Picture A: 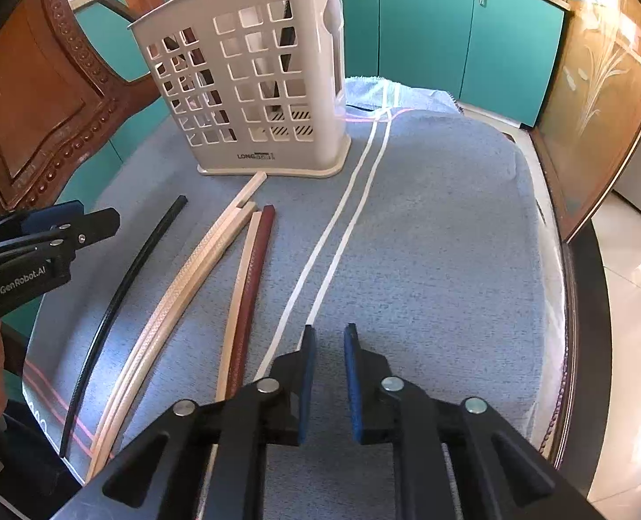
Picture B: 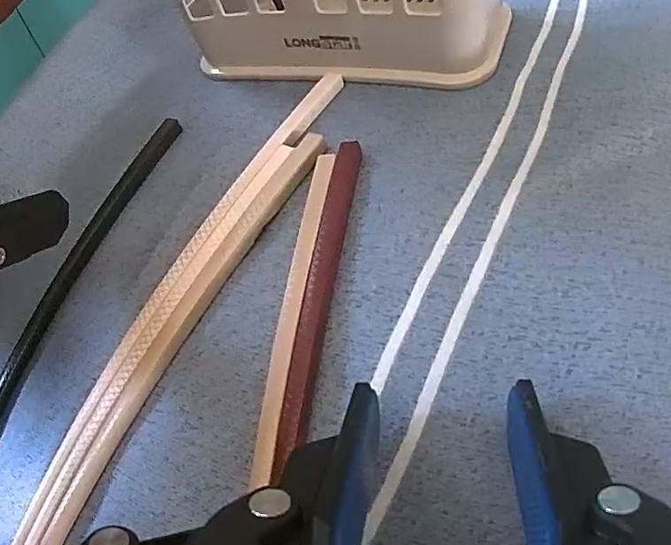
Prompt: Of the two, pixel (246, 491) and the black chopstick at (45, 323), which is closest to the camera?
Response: Pixel (246, 491).

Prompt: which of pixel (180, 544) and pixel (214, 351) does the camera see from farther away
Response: Pixel (214, 351).

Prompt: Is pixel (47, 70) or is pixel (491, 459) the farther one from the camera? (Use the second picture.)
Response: Pixel (47, 70).

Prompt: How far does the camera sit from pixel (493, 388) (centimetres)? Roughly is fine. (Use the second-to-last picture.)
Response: 10 cm.

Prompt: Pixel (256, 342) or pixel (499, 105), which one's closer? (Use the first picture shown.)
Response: Pixel (256, 342).

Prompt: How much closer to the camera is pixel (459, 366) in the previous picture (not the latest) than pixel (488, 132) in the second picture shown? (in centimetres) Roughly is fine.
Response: 7 cm.

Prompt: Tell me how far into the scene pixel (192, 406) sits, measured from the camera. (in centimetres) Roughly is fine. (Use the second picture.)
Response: 15 cm.

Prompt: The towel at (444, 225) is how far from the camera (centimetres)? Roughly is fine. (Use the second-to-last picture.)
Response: 15 cm.

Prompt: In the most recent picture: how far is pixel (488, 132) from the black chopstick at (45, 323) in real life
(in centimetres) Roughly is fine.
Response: 17 cm.

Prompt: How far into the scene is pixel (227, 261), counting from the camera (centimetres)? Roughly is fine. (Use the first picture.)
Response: 17 cm.

